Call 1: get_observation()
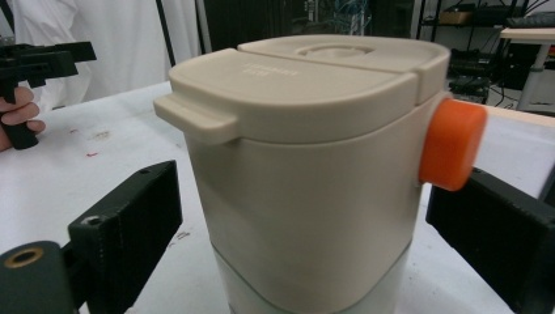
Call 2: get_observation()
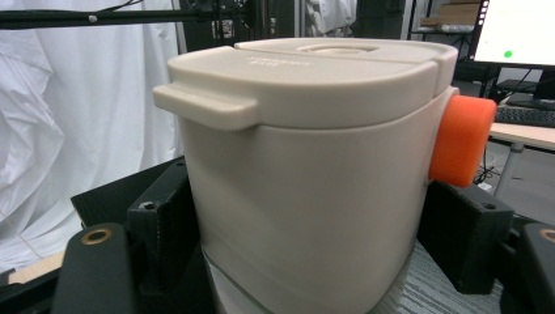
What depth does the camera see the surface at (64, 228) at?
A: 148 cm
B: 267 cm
A
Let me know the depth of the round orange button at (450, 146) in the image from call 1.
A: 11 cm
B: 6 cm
B
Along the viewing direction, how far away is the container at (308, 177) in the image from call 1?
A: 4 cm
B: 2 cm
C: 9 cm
A
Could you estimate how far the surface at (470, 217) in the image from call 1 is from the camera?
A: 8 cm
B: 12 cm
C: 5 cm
A
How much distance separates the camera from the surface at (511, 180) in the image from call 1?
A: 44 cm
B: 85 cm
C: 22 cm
C
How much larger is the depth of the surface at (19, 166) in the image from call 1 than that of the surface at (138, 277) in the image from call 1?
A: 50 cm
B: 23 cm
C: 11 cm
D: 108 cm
B
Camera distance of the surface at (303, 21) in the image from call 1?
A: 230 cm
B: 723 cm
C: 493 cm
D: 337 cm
A
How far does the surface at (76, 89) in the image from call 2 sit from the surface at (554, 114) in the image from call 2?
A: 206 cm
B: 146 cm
A
